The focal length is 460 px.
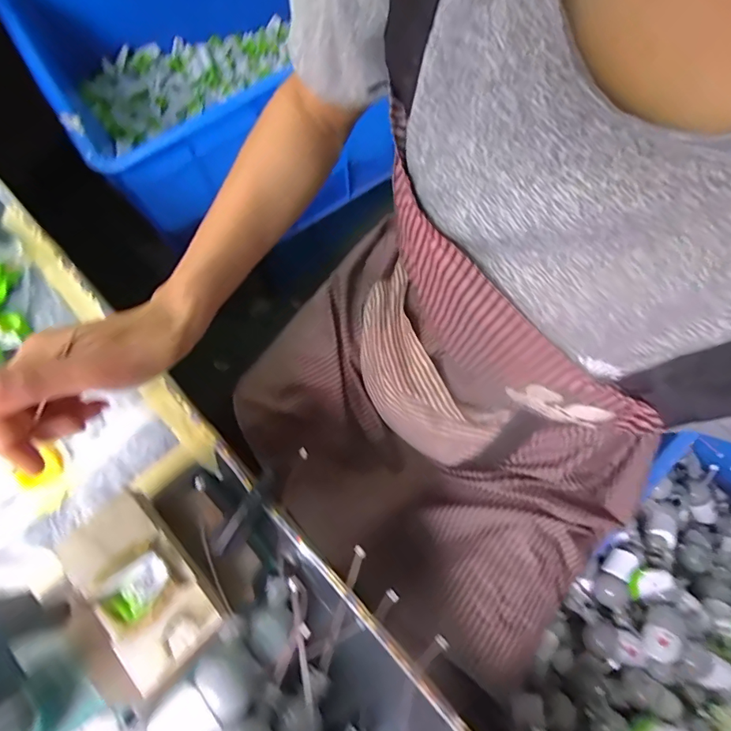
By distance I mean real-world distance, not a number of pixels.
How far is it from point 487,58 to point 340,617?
1.150 feet

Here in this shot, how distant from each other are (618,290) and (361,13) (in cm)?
21.6

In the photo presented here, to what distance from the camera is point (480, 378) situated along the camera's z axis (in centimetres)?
41.6

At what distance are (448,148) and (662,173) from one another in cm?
9.7

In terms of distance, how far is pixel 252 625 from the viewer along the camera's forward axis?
308mm

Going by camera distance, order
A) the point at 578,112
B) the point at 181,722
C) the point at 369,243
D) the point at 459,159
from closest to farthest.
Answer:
the point at 578,112
the point at 459,159
the point at 181,722
the point at 369,243

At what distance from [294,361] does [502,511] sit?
0.917 ft

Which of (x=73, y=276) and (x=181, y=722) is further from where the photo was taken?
(x=73, y=276)

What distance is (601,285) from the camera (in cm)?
20.4

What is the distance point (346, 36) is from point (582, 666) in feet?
2.015

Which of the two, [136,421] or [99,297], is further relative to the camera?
[99,297]

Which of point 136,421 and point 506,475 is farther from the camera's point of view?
point 506,475

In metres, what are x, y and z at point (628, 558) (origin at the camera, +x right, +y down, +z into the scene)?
(0.292, 0.214, 0.506)

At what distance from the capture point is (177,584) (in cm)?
29.3

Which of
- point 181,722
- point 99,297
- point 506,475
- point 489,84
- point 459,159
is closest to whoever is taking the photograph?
point 489,84

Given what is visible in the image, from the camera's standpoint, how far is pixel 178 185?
2.289 ft

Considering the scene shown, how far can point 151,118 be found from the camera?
0.871 meters

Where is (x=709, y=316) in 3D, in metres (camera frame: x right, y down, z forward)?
(0.136, -0.019, 0.181)

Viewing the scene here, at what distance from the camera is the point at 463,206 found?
0.781 ft

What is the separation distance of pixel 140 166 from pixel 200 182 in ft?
0.407

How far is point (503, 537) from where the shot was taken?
0.430 metres

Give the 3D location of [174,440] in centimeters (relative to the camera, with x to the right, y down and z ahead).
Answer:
(-15.6, 6.1, 37.2)

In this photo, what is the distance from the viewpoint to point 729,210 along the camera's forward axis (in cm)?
15.8
